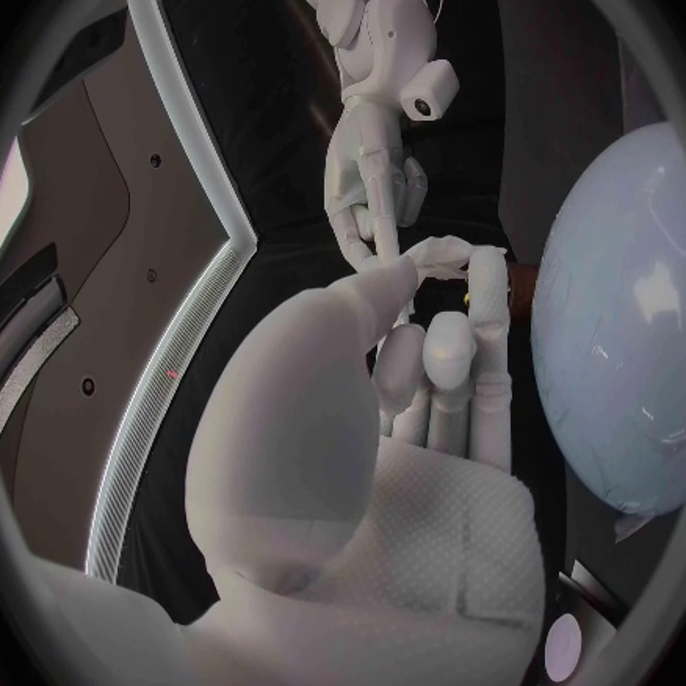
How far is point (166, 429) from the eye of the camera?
0.974 meters

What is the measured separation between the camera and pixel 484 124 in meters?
0.644

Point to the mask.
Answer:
(442, 249)

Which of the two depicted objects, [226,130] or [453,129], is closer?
[453,129]

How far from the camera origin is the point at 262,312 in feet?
3.770

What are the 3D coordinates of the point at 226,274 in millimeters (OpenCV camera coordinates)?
(-848, -390, 1377)

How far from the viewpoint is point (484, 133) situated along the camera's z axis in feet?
2.206

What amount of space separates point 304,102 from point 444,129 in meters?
0.712

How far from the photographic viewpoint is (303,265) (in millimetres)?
1228

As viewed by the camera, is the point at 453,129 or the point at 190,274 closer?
the point at 453,129

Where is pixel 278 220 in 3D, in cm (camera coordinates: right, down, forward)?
(-48.5, -72.5, 142.8)

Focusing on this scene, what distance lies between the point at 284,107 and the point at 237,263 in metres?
0.937

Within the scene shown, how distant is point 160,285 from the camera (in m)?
0.962

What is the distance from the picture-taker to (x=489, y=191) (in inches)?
33.61

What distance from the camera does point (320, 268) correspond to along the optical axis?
115.2 centimetres

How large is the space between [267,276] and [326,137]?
0.772 meters

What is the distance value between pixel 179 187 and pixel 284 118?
2.363 ft
